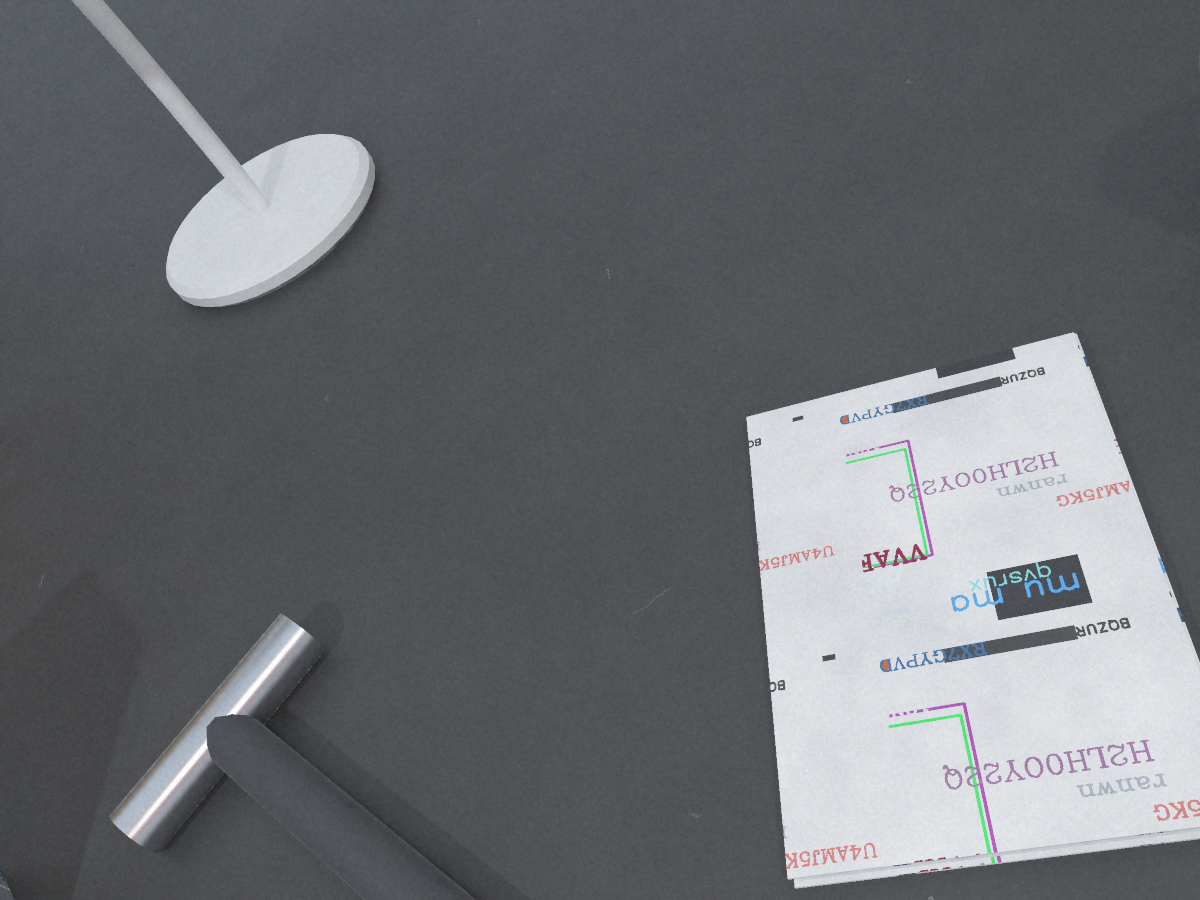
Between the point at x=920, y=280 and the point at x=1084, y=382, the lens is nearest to the point at x=1084, y=382.
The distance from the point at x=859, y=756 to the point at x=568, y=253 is 36 centimetres.
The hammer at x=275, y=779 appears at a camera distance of 46 centimetres.
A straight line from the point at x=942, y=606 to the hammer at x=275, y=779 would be 27 centimetres long.
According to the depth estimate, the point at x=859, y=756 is 38 centimetres from the camera.
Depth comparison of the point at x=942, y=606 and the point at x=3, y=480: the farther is the point at x=3, y=480.
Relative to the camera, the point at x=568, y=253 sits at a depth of 65 centimetres.
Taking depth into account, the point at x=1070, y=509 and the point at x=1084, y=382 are 6 centimetres apart.
